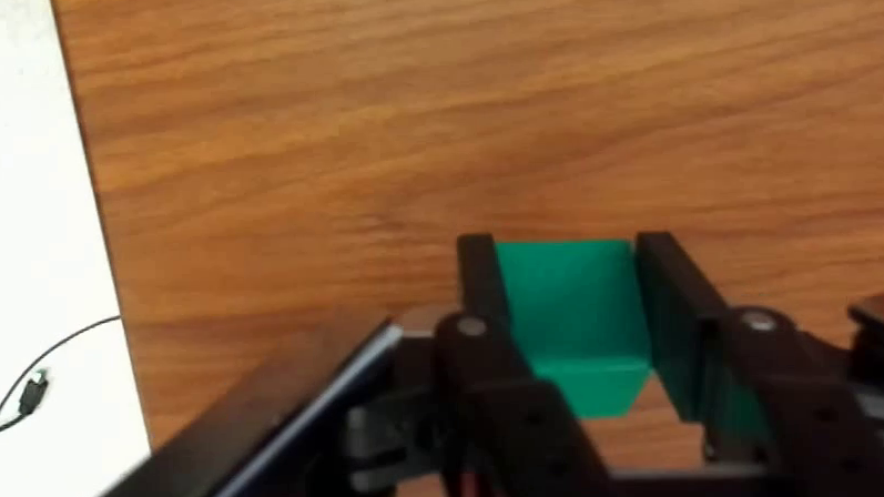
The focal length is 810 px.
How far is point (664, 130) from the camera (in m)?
0.20
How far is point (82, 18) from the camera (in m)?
0.21
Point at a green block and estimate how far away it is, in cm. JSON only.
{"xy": [569, 280], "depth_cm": 16.6}
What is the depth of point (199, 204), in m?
0.21
